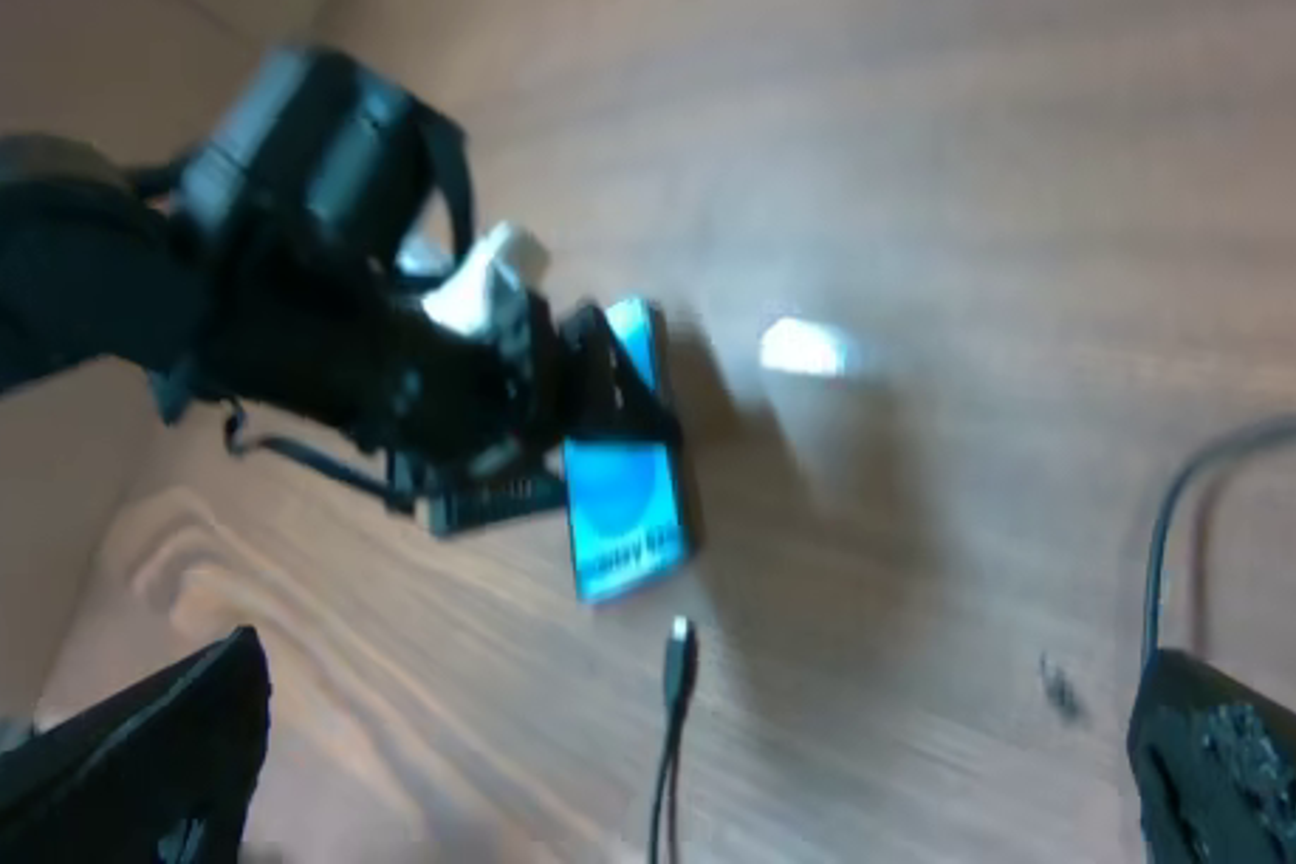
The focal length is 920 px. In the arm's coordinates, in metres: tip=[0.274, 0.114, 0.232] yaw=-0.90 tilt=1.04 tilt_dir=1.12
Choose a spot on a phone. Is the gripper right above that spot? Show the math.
Phone: pixel (622, 518)
Where the gripper would land: (1189, 766)
Gap right in the image ≈ -0.220 m
Gap up in the image ≈ 0.109 m
Image right, in the arm's axes = (cos(yaw), sin(yaw)) = (cos(-0.90), sin(-0.90)) = (0.622, -0.783)
Image up, in the arm's axes = (-sin(yaw), cos(yaw)) = (0.783, 0.622)
Move = gap right × image right + gap up × image up = -0.220 × (0.622, -0.783) + 0.109 × (0.783, 0.622) = (-0.051, 0.240) m
New position = tip + move = (0.274, 0.114) + (-0.051, 0.240) = (0.223, 0.354) m
Distance to move = √((-0.051)² + 0.240²) = 0.245 m
Lined up (within 0.02 m)? 0.245 ≥ 0.02, so no
